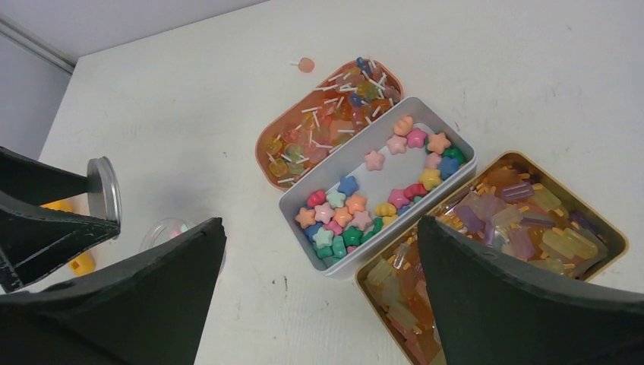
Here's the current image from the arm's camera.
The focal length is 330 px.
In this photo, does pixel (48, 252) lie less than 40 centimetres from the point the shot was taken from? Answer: Yes
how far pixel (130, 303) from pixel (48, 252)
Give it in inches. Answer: 10.2 inches
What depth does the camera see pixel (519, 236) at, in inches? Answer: 11.6 inches
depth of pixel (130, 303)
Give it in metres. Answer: 0.076 metres
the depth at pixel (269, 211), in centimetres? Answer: 42.4 centimetres
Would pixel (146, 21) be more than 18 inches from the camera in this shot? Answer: Yes
